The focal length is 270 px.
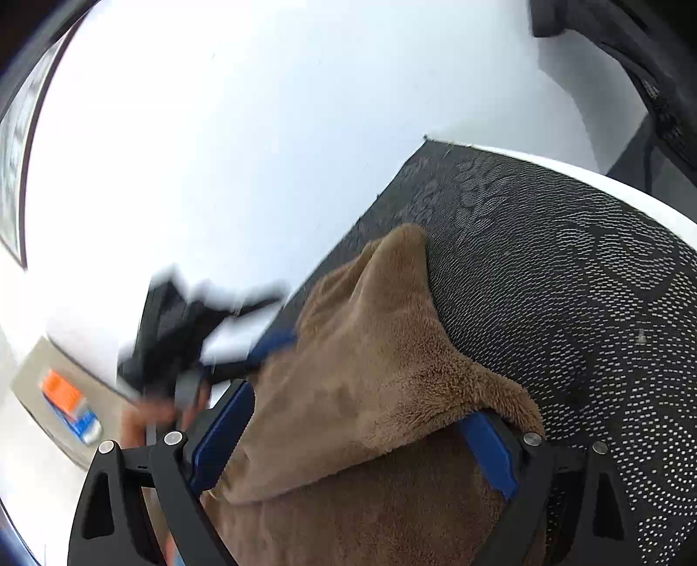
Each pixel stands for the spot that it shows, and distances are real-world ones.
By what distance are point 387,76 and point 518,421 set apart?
19.66 inches

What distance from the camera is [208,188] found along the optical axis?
441 mm

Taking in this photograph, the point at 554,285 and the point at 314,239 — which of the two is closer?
the point at 554,285

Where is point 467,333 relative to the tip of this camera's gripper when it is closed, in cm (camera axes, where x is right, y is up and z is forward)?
(7.0, 1.9, 2.3)

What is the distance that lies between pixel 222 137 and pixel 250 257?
0.874ft

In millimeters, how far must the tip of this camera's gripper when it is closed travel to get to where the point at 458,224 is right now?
165

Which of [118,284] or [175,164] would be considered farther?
[118,284]

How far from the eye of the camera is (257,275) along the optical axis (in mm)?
585

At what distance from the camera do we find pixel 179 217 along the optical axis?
468 mm

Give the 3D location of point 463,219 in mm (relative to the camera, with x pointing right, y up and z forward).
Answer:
(99, 74, 212)

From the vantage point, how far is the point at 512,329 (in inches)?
5.01

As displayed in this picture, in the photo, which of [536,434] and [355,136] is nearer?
[536,434]

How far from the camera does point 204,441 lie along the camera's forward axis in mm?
65

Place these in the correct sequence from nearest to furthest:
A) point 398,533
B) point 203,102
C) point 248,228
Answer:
point 398,533 < point 203,102 < point 248,228

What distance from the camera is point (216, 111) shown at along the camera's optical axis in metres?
0.344

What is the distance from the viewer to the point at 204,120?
35.0cm

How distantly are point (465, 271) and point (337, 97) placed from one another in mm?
382

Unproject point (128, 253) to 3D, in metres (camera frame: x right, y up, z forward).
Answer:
(-0.556, 0.129, 0.498)

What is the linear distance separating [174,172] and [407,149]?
45.7 centimetres

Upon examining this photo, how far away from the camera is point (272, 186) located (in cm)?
45.9

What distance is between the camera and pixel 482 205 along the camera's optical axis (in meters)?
0.198

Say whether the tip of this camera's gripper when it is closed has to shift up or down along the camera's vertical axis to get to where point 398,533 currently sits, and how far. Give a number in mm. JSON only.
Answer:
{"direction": "down", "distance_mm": 78}

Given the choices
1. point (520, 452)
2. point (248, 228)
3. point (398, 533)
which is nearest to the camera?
point (520, 452)

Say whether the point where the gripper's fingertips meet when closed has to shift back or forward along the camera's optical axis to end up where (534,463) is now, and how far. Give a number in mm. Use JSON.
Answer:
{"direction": "back", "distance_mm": 78}

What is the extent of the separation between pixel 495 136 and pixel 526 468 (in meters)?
0.563

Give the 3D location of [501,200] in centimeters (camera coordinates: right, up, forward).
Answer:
(12.1, 8.4, 18.0)

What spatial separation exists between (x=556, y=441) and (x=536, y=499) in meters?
0.060
